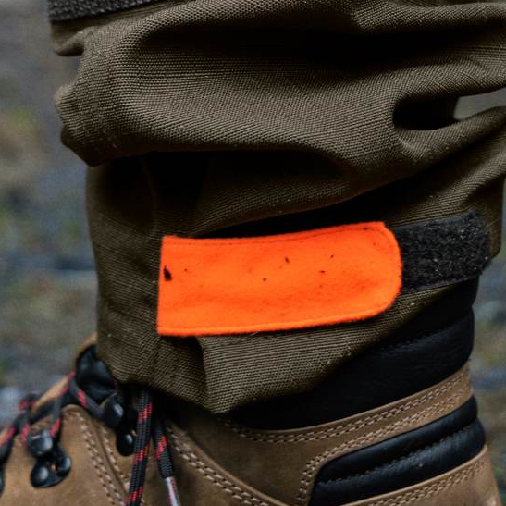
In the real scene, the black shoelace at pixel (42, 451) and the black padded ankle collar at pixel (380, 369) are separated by 13.3 cm, point to point.
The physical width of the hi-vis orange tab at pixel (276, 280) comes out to 3.2 cm.
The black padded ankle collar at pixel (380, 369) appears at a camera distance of 70.6 cm.
